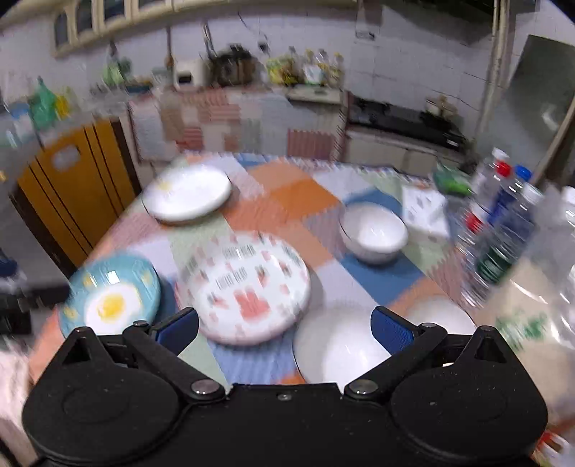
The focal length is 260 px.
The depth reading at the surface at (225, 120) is 54.5 inches.
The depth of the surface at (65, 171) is 20.9 inches.
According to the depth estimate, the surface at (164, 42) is 54.7 inches from the camera.
